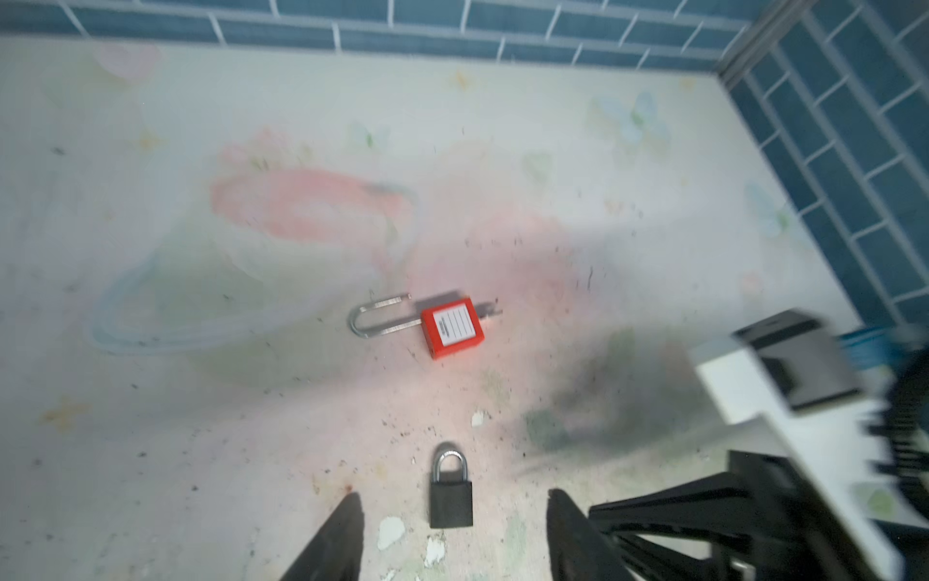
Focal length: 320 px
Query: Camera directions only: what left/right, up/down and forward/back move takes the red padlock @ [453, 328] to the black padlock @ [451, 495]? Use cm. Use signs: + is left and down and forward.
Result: 0.1, 11.4, -3.3
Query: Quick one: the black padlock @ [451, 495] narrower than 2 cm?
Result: Nope
